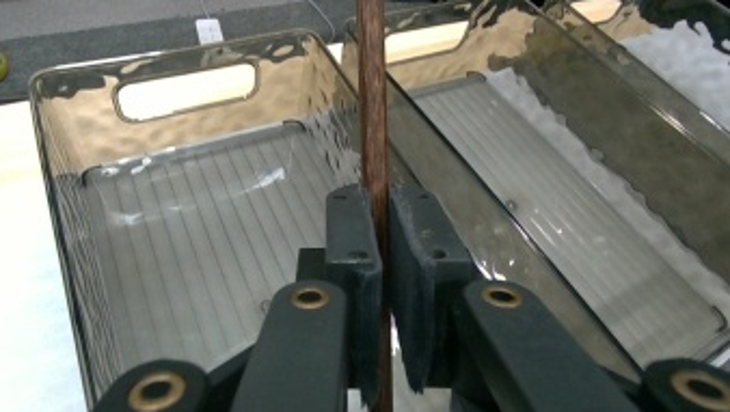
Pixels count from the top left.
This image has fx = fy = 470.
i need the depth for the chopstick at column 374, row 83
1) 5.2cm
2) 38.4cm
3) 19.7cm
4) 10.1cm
4) 10.1cm
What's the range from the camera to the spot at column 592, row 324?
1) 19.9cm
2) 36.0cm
1) 19.9cm
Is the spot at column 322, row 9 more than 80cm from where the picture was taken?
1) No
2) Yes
2) Yes
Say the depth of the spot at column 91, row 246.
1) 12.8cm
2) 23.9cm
2) 23.9cm
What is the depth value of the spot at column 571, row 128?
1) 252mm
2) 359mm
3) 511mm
2) 359mm
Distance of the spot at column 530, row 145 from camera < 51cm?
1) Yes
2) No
1) Yes
